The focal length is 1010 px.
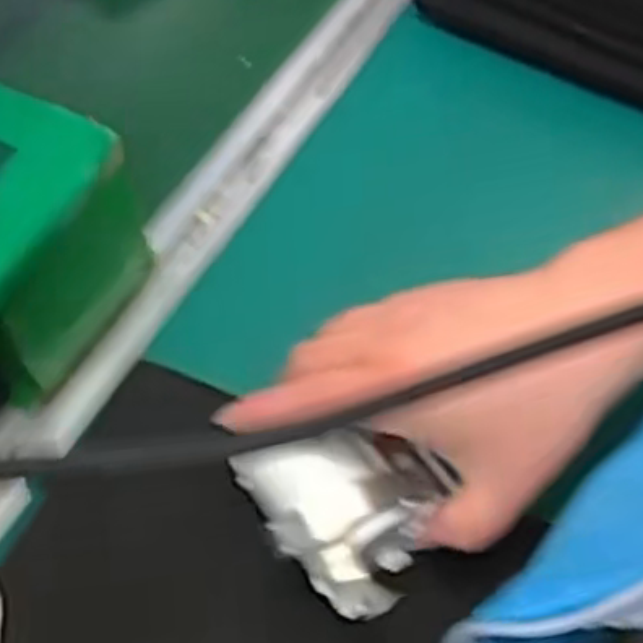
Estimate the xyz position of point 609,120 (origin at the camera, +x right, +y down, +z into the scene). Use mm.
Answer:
(169, -118, 583)

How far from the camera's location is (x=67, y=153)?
451mm

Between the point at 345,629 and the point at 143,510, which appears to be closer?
the point at 345,629

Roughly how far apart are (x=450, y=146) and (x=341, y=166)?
66 millimetres

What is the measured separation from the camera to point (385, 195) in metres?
0.582

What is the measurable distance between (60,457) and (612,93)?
0.370 meters

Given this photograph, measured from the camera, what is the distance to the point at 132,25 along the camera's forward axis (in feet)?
2.296

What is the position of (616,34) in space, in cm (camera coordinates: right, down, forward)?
(17.3, -16.8, 57.8)

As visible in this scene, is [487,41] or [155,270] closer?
[155,270]

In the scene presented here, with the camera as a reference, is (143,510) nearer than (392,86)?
Yes

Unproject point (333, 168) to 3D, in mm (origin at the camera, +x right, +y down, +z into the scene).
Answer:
(7, -90, 584)

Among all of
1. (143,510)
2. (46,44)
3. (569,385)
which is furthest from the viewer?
(46,44)

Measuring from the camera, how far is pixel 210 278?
1.788ft

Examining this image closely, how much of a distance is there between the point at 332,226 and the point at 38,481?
0.208 meters

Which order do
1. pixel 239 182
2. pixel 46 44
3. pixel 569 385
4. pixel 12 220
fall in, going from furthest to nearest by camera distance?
pixel 46 44, pixel 239 182, pixel 12 220, pixel 569 385

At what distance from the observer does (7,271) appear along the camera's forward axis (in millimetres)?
428

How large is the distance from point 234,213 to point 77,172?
132 mm

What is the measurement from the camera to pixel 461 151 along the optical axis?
588 millimetres

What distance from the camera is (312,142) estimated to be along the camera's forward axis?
58.9cm

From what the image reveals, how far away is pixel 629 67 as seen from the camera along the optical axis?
58.1 cm

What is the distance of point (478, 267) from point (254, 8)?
0.273 meters

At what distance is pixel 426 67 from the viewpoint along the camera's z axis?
2.010 feet

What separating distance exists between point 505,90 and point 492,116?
0.021m
